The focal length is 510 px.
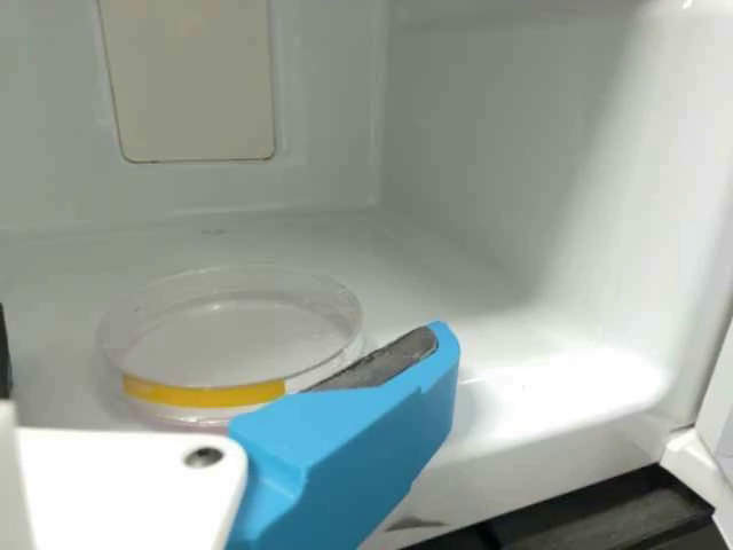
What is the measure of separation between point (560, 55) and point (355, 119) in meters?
0.179

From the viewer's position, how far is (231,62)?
0.345m

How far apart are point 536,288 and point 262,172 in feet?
0.714

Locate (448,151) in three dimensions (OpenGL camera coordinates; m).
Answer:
(0.051, 0.076, -0.319)

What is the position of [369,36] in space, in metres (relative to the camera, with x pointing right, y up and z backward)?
(0.002, 0.166, -0.361)

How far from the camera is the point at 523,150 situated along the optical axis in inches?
10.00

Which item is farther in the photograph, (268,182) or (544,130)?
(268,182)

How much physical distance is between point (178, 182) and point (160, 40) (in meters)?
0.091

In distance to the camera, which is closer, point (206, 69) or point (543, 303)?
point (543, 303)

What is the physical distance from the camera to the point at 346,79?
1.204ft

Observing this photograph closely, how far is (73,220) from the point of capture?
35.2 centimetres

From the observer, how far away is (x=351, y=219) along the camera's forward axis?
37.7 cm

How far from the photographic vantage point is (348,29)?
1.163 feet

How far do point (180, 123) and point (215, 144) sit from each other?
0.026m

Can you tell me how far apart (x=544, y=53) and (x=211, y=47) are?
0.701 feet

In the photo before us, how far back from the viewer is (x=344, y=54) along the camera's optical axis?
0.360 metres

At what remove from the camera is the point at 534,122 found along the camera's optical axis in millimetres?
246

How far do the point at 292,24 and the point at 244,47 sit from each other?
0.035 meters

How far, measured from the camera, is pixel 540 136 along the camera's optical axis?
24.3 cm

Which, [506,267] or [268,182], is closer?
[506,267]

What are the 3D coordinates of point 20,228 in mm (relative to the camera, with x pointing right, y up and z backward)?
(-230, 30, -345)
